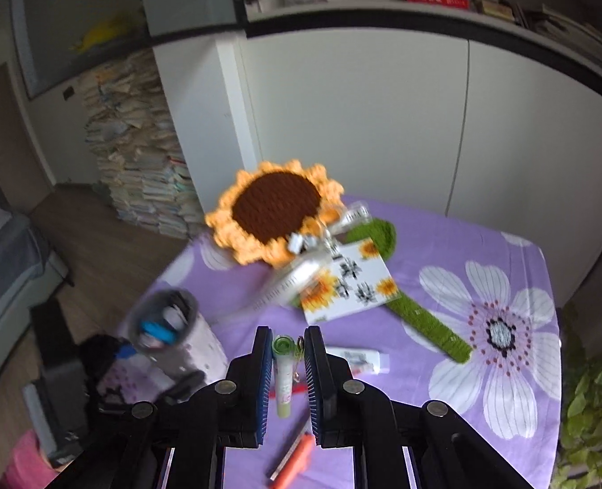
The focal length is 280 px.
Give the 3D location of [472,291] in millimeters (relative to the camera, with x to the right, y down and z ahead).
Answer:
(229, 59, 312)

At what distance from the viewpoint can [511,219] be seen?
55.0 centimetres

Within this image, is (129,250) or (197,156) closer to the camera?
(197,156)

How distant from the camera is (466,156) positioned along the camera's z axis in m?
0.520

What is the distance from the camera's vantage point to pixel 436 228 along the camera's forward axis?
0.408 m

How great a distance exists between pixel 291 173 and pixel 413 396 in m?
0.342

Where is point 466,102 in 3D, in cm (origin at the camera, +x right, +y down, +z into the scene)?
(34.8, -30.2, 44.6)

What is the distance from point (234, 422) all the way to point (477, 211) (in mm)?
713

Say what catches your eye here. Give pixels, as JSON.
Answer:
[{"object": "green pen", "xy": [284, 378]}]

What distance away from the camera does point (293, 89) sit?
0.590 metres

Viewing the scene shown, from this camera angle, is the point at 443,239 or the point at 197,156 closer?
the point at 443,239

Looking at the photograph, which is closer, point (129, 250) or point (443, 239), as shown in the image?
point (443, 239)

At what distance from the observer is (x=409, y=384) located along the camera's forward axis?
0.788 ft

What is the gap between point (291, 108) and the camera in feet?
2.063

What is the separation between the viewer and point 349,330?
0.297 m

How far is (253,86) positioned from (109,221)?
1498 mm

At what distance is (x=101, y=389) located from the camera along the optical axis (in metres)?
0.245

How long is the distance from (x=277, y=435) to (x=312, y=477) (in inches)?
2.18
